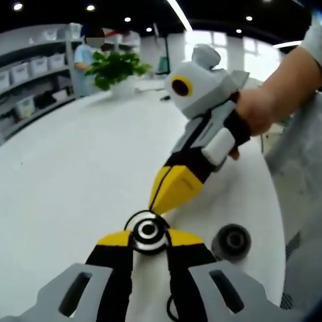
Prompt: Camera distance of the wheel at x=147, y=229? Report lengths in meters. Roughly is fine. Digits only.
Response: 0.12

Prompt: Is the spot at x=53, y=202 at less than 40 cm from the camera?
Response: Yes.

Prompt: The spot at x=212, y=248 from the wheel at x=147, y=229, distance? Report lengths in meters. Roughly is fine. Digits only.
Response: 0.07

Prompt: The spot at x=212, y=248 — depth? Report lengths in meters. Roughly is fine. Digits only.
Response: 0.12

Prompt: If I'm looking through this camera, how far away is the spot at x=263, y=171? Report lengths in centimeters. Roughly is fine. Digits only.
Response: 21

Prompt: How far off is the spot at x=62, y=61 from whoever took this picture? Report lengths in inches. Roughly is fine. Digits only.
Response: 55

